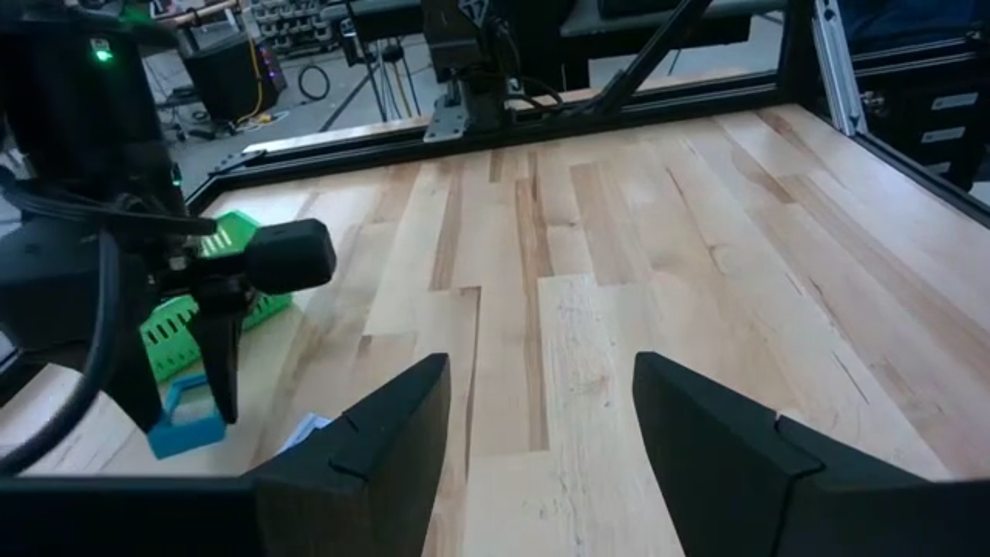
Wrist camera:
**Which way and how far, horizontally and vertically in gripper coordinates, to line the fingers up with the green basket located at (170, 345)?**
left 24.4 cm, then down 10.7 cm

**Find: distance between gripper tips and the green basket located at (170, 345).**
roughly 34.4 cm

